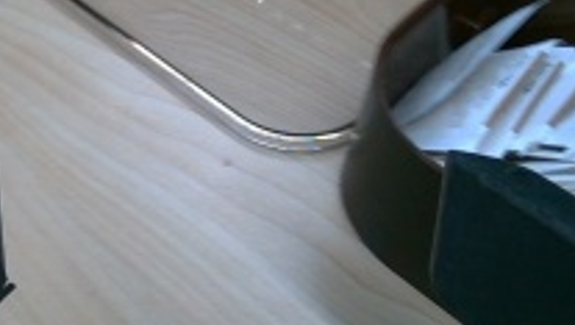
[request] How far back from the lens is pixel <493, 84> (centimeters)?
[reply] Pixel <493, 84> sits 23.3 centimetres from the camera.
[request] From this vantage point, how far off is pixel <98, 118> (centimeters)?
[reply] The distance between the camera and pixel <98, 118> comes out to 25.2 centimetres.
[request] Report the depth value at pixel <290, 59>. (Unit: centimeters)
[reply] From the viewpoint of this photo, pixel <290, 59> is 28.4 centimetres away.
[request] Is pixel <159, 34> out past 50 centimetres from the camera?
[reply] No.
